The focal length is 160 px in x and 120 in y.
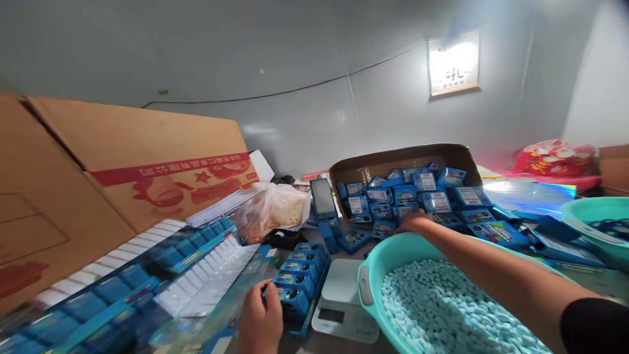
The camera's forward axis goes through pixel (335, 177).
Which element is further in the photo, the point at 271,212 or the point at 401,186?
the point at 271,212

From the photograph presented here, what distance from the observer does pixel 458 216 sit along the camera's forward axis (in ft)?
1.628

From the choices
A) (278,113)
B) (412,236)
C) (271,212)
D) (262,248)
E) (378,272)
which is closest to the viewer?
(378,272)

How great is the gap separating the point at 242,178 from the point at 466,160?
39.61 inches

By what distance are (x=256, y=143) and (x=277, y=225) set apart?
101.8 cm

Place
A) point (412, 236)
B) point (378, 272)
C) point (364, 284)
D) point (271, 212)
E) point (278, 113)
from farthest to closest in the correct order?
point (278, 113), point (271, 212), point (412, 236), point (378, 272), point (364, 284)

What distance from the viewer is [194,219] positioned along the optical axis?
1.761ft

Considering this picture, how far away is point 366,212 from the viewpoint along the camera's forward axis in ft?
2.069

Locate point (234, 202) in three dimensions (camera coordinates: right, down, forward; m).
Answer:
(-0.418, 0.140, 0.644)

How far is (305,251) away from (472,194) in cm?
59.1

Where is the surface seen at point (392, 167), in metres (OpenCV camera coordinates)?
(0.258, -0.059, 0.703)

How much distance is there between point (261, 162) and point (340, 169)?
76.3 centimetres

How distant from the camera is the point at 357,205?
642 millimetres

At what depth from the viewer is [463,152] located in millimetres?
551

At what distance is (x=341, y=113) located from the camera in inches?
45.70

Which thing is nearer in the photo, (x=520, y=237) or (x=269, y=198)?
(x=520, y=237)

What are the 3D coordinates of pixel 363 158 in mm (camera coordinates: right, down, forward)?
(112, -101, 622)

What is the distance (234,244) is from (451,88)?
1.648m

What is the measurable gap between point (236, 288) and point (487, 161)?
2052 mm

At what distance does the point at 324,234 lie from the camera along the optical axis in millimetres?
503

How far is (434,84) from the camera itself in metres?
1.006

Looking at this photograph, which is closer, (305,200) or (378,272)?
(378,272)

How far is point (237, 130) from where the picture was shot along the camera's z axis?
0.811 m
